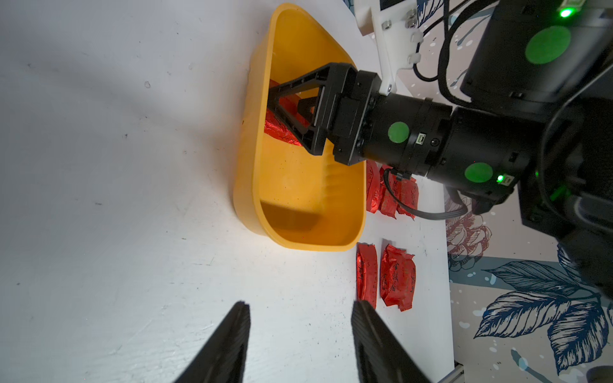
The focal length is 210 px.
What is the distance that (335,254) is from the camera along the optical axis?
12.71 inches

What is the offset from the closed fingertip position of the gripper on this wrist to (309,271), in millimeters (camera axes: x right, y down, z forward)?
(9, 54, 189)

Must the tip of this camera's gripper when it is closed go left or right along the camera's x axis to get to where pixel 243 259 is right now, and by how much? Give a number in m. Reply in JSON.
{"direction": "left", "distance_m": 0.062}

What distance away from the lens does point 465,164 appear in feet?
0.454

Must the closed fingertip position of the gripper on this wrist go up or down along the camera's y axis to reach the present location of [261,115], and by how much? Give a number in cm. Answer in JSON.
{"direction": "up", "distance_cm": 10.3}

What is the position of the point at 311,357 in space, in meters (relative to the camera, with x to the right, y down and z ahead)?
(0.011, 0.200, 0.268)

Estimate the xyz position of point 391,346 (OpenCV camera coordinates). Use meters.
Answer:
(0.028, 0.047, 0.067)

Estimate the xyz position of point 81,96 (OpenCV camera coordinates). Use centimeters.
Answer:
(-16.2, -6.2, 15.6)

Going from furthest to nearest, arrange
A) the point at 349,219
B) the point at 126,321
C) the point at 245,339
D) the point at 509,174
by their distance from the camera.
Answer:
the point at 349,219, the point at 126,321, the point at 509,174, the point at 245,339

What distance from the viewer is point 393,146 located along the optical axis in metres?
0.161

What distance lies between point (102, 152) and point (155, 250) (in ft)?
0.262

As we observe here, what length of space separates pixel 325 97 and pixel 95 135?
0.570 feet

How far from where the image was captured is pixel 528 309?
0.587 metres

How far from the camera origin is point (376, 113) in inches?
6.55

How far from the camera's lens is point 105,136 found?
16.3 cm

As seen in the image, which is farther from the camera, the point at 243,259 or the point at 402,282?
the point at 402,282

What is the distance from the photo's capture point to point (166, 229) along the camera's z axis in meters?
0.182

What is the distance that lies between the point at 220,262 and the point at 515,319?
0.829 m

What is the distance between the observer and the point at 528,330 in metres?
0.578

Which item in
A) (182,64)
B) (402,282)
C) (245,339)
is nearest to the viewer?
(245,339)

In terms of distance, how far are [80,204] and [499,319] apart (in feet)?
3.068

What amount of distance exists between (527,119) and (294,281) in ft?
0.804

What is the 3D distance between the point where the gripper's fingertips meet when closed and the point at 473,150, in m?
0.135

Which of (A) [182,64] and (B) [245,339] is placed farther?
(A) [182,64]

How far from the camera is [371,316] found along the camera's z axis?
0.082 m
